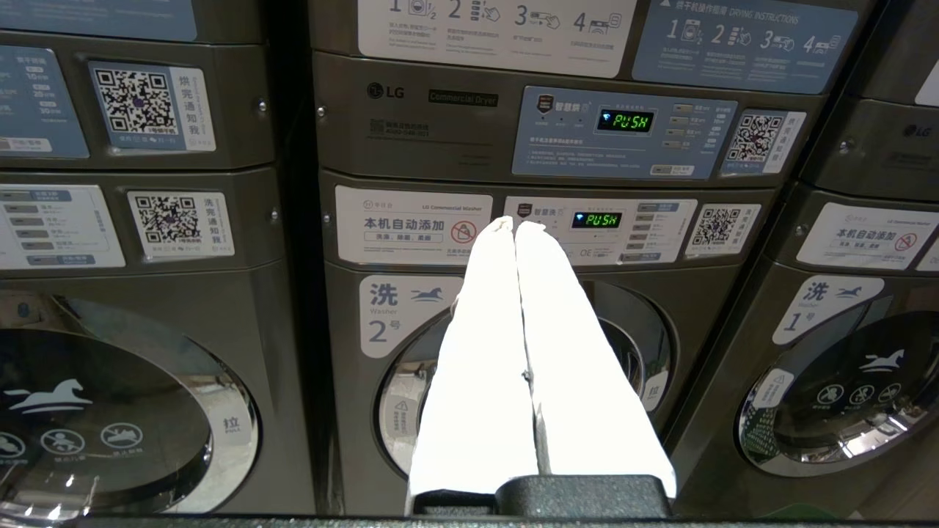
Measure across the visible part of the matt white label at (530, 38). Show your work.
Real span ≈ 28.4 cm
Edge pixels: (359, 38), (626, 38)
Apparent span = 626 − 359 = 267 px
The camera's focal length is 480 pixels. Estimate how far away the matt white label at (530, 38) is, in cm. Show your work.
Distance = focal length × real span / apparent span = 480 × 28.4 / 267 = 51.1 cm
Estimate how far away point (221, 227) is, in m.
0.578
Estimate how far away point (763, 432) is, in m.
0.998
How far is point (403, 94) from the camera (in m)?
0.515
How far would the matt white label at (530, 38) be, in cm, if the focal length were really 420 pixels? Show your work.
Distance = focal length × real span / apparent span = 420 × 28.4 / 267 = 44.7 cm
